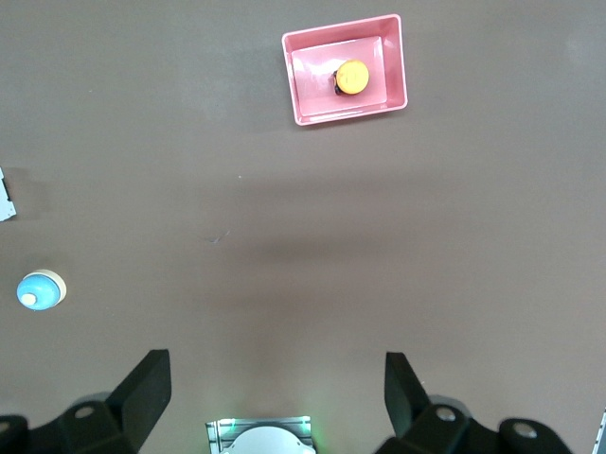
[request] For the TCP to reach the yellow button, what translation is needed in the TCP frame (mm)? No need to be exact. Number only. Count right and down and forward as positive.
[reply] [+71, -209, +304]
